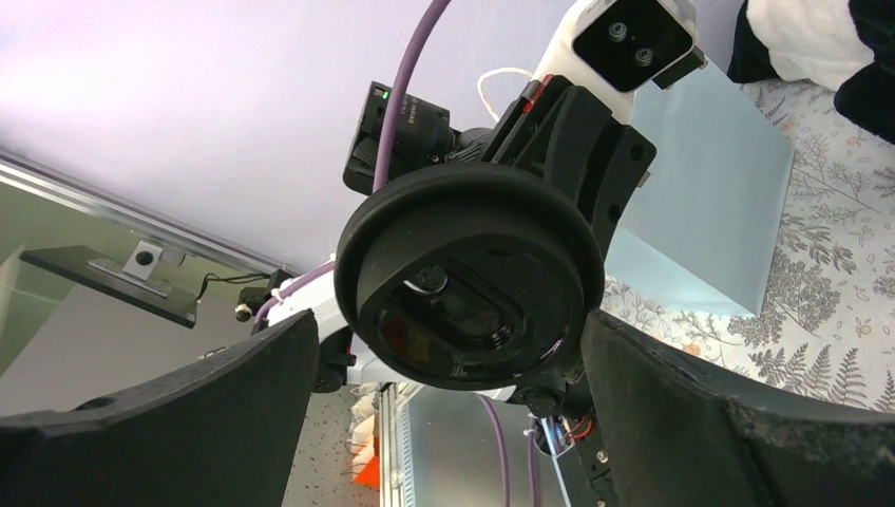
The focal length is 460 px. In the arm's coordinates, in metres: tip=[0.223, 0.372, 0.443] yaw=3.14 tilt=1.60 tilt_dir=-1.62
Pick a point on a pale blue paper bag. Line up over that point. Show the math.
Pale blue paper bag: at (691, 250)
Spot straight below the gripper: (449, 314)
Offset right in the picture ≈ -0.011 m (measured parallel to the ground, though from here the point appears right of the landing spot)
Offset up in the picture ≈ 0.212 m
Picture right, in the arm's axes = (cos(yaw), sin(yaw)) = (cos(3.14), sin(3.14)) = (-1.000, 0.002)
Picture up, in the arm's axes = (-sin(yaw), cos(yaw)) = (-0.002, -1.000)
Move = offset right × picture right + offset up × picture up = -0.011 × (-1.000, 0.002) + 0.212 × (-0.002, -1.000) = (0.011, -0.212) m
New position = tip + move = (0.223, 0.372) + (0.011, -0.212) = (0.234, 0.160) m
Length of the move = √(0.011² + (-0.212)²) = 0.212 m
Lined up already (within 0.02 m)? 0.212 ≥ 0.02, so no
